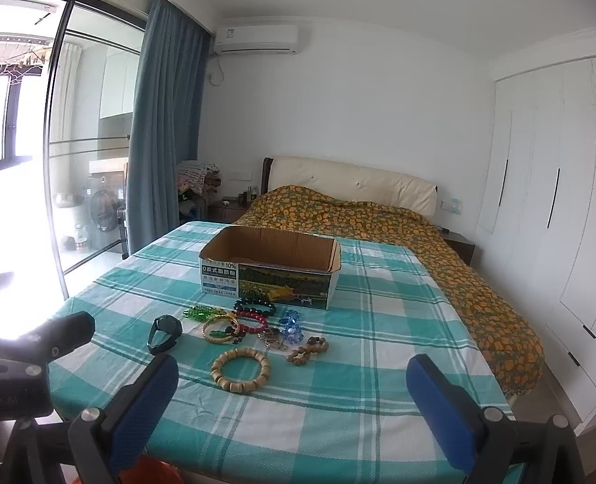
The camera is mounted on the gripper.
[request] Compute the depth of pixel (403, 309) in camera coordinates. Tell me briefly.
[reply] The image puts pixel (403, 309) at a depth of 0.59 m.
[request] Compute the depth of pixel (333, 410) in camera coordinates. Tell me briefly.
[reply] The image puts pixel (333, 410) at a depth of 0.32 m.
[request] Compute the depth of pixel (358, 213) in camera coordinates. Tell me briefly.
[reply] The image puts pixel (358, 213) at a depth of 2.41 m.
[request] Compute the depth of pixel (132, 275) in camera coordinates. Tell me briefly.
[reply] The image puts pixel (132, 275) at a depth of 0.60 m.
[request] Compute the depth of pixel (284, 196) in camera coordinates. Tell me briefly.
[reply] The image puts pixel (284, 196) at a depth of 2.46 m.
[request] Compute the depth of pixel (428, 196) in camera coordinates. Tell me briefly.
[reply] The image puts pixel (428, 196) at a depth of 2.54 m.
[request] Between pixel (403, 309) and pixel (358, 213), how far is it? Use a full sentence.
[reply] Taking depth into account, pixel (358, 213) and pixel (403, 309) are 1.89 m apart.
